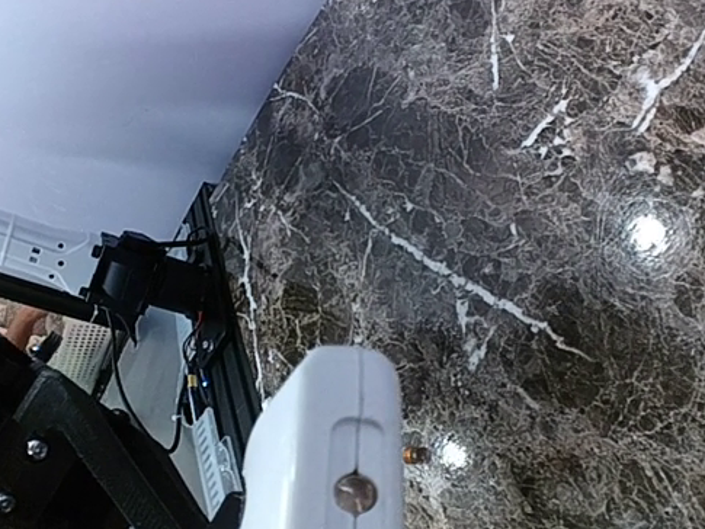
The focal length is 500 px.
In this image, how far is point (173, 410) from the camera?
0.571m

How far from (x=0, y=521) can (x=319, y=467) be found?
0.127 meters

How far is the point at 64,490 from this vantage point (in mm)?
132

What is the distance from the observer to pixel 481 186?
0.299m

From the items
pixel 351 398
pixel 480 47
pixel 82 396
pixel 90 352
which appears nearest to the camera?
pixel 351 398

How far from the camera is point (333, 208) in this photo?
16.63 inches

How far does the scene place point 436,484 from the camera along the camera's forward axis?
259 millimetres

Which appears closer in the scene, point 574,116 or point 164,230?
point 574,116

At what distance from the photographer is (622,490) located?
18.0 centimetres

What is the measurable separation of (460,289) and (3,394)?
0.240 m

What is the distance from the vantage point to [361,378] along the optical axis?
66 millimetres

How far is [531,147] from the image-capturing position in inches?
10.85

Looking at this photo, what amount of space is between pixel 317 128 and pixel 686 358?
400 mm

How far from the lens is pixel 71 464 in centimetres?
13.2

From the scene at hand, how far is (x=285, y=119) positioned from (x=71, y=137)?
0.310m

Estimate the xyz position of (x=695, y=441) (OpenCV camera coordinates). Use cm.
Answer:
(14.2, 7.1, 16.3)

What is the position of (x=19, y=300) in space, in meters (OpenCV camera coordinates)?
(-0.542, 0.060, 0.686)

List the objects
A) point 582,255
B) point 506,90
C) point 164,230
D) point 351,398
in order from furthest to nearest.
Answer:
point 164,230 → point 506,90 → point 582,255 → point 351,398

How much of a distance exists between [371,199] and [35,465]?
0.305 meters

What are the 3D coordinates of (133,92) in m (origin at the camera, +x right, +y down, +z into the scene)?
(-0.289, -0.231, 0.591)

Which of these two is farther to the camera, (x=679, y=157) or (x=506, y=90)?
(x=506, y=90)

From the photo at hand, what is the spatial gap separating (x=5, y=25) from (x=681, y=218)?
27.71 inches
